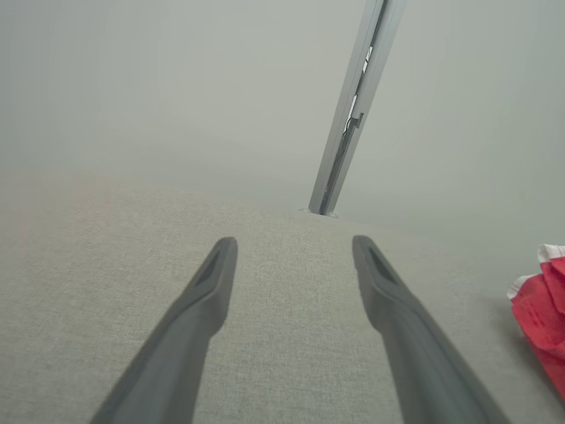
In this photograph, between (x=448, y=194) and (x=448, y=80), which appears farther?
(x=448, y=194)

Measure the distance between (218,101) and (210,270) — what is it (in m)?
0.647

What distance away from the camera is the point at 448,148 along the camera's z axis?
687 millimetres

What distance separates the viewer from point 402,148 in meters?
0.695

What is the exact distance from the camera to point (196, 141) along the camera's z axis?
705 millimetres

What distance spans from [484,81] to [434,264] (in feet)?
1.651

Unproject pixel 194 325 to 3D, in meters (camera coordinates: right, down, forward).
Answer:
(-0.021, 0.028, 0.070)

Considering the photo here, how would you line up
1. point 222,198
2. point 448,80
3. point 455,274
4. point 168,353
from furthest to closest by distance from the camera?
point 448,80 > point 222,198 > point 455,274 > point 168,353

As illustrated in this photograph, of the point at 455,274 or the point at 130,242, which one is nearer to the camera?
the point at 130,242

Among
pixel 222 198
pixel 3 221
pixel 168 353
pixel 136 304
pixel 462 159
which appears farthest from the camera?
pixel 462 159

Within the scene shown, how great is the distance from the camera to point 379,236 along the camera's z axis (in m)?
0.424

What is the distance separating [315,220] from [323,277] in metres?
0.143

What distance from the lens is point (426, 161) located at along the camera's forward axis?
27.69 inches

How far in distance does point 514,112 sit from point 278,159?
1.864 feet

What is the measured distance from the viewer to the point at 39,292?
0.741 ft

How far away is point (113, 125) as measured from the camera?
0.700 meters

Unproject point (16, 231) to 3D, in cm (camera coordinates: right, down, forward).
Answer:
(-26.0, 1.9, 28.7)

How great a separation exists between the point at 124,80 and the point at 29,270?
0.547 meters

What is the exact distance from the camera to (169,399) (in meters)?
0.056

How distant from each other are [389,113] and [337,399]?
63.2 cm

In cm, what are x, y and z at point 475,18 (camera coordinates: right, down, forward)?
(40.1, -40.4, 57.7)

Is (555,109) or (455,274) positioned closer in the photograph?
(455,274)

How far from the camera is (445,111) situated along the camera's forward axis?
65.5 cm
